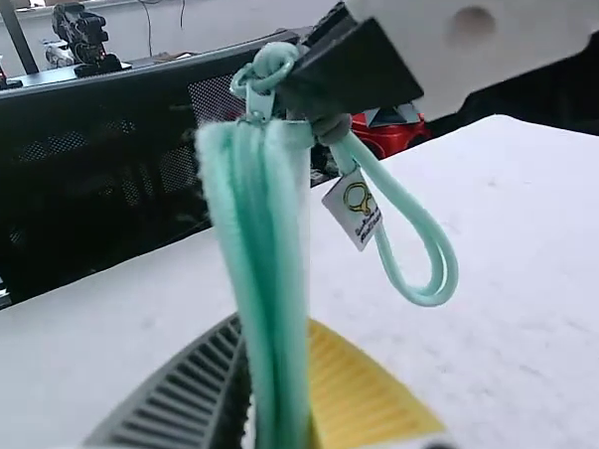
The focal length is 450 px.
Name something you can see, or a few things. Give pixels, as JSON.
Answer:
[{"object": "small tag", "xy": [356, 208]}, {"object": "hanging loop strap", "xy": [421, 255]}]

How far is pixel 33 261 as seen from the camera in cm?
61.6

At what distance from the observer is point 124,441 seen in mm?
77

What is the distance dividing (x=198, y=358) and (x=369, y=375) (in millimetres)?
36

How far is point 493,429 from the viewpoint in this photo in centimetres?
26.6

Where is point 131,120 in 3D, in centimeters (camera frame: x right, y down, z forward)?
(-21.0, -13.0, 56.2)

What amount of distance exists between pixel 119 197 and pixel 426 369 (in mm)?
475

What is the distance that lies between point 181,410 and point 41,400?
1.064 feet

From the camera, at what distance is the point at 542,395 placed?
28.0 cm

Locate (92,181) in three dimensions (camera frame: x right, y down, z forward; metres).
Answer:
(-0.270, -0.056, 0.587)

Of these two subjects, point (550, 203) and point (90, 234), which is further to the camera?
point (90, 234)

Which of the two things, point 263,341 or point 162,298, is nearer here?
point 263,341

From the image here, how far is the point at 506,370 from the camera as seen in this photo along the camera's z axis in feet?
0.985

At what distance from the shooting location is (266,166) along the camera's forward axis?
10.4 cm

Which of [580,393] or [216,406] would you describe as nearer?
[216,406]

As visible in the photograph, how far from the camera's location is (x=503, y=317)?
13.30 inches

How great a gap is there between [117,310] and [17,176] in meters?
0.246

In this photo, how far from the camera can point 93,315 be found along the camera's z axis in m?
0.415
